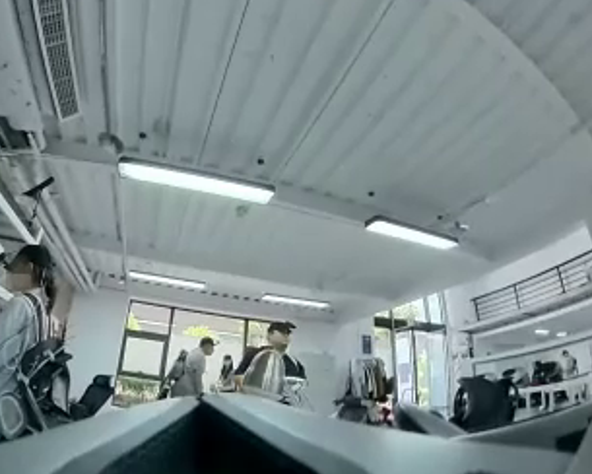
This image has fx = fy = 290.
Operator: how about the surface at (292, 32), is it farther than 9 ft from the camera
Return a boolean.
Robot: false
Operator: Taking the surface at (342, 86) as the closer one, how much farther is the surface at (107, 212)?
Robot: roughly 3.6 ft
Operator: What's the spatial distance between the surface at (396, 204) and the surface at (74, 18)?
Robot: roughly 10.4 ft
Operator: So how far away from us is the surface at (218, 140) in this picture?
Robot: roughly 7.3 ft
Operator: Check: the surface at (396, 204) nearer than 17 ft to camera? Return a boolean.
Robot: true
